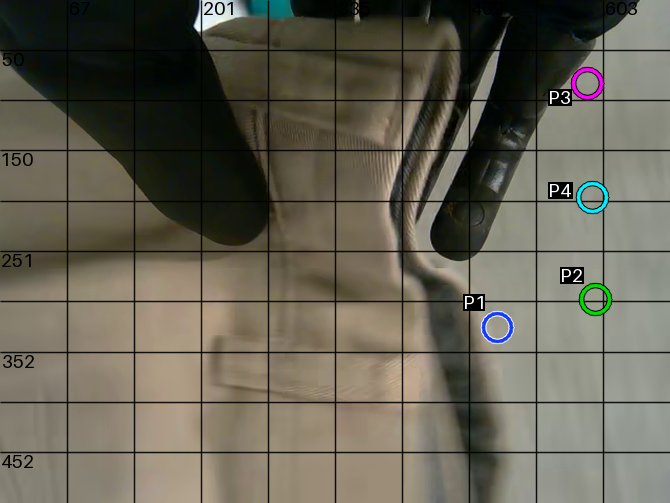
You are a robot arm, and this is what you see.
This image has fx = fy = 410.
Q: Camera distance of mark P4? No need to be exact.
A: About 55 cm
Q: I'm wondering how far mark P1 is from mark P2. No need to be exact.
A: About 13 cm
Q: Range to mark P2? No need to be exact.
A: About 53 cm
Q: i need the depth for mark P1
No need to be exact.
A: About 57 cm
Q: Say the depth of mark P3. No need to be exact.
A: About 58 cm
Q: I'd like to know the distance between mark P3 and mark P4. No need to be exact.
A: About 17 cm
